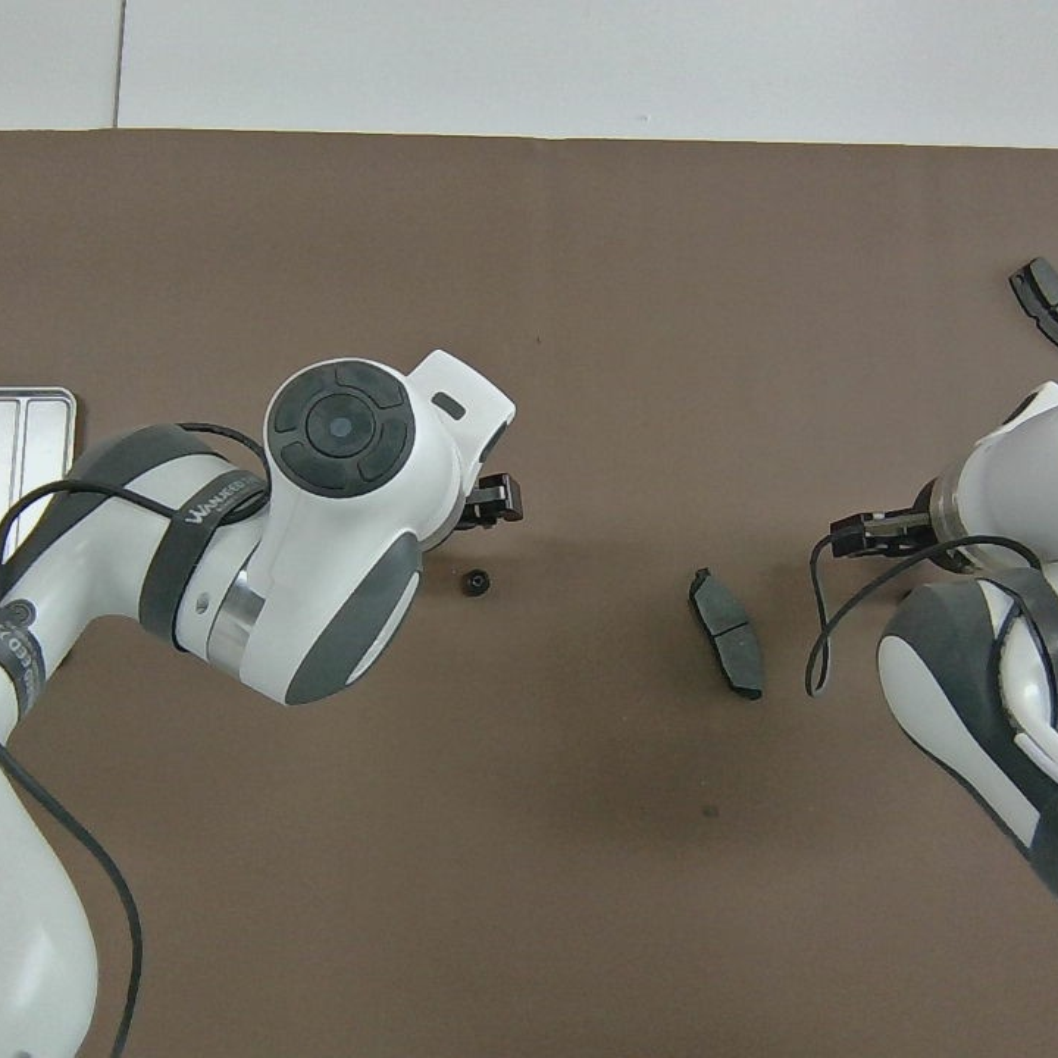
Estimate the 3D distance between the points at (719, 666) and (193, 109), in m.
0.699
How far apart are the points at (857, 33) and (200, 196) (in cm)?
63.7
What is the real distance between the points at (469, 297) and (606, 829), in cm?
47.9
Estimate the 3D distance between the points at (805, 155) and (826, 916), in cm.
67.6
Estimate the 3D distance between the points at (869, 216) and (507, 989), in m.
0.748
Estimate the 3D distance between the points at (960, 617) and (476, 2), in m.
0.744
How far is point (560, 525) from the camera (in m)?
0.885
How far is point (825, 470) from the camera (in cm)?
89.1
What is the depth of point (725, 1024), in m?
0.824
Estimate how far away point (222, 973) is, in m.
0.825
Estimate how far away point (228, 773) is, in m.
0.851
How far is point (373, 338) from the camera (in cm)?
89.8
